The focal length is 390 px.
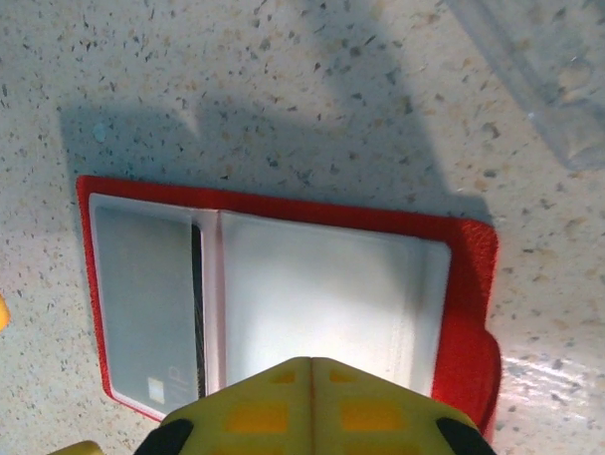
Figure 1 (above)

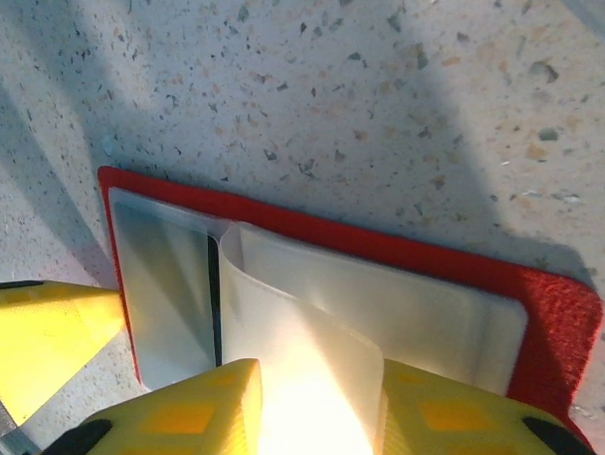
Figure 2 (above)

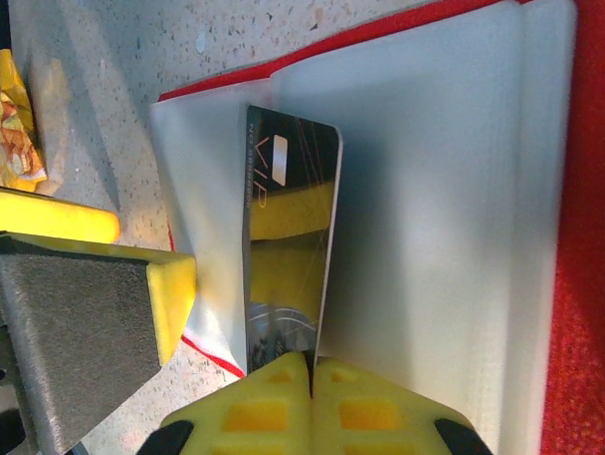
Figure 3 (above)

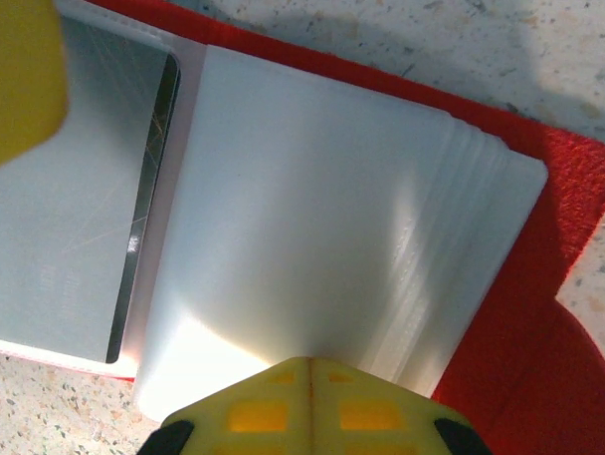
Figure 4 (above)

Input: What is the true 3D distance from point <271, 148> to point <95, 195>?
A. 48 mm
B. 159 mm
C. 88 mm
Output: A.
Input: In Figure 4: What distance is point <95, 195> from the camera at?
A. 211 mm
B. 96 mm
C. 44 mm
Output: B.
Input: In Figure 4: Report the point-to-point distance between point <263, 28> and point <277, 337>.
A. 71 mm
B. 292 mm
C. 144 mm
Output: A.
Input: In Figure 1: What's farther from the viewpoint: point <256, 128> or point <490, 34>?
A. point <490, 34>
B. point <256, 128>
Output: B.
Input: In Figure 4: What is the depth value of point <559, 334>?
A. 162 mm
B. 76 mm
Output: B.
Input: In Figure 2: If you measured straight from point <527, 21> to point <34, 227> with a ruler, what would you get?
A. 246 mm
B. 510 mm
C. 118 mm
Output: A.
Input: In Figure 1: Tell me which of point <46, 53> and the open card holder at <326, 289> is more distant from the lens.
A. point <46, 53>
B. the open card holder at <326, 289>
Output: A.
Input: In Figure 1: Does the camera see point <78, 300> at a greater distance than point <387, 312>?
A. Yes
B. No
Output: A.
